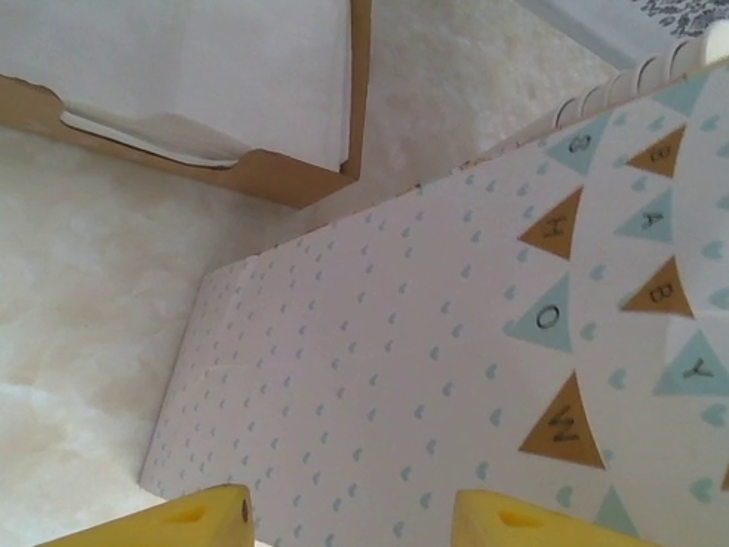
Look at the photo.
the cardboard box seen at (285, 172) camera depth (centimetres) ... 30.2
point (107, 138) camera range (centimetres) ... 26.4
nearer of point (371, 177) and point (663, 494) ... point (663, 494)
point (197, 396) range from camera (centimetres) ... 24.7
lens-to-point (506, 91) distance (centimetres) ... 50.1
the cardboard box seen at (285, 172) ↔ point (663, 494) distance (centimetres) ... 24.7
